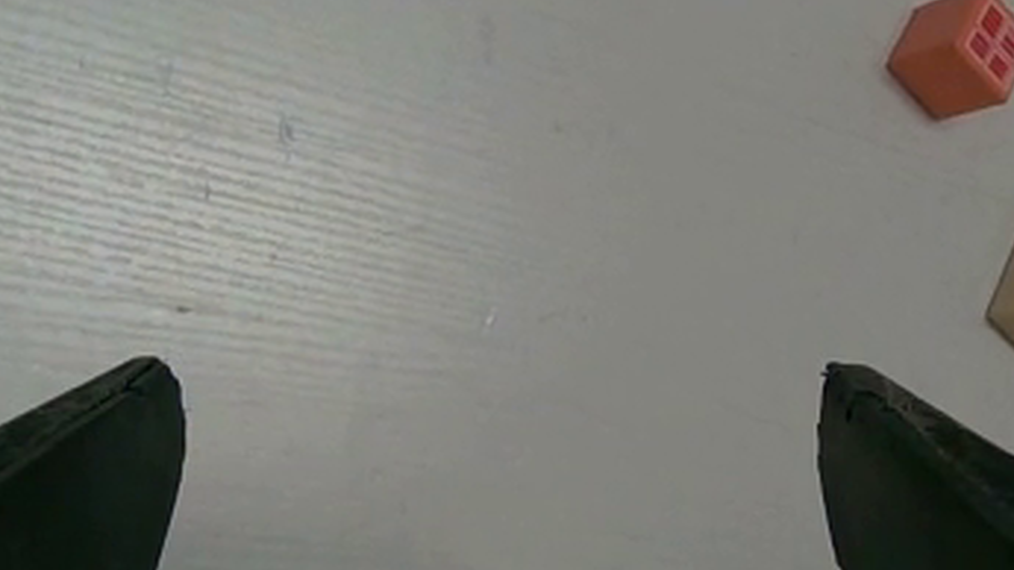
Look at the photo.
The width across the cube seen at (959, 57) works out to 0.041 metres.
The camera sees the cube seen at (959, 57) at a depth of 0.373 metres.
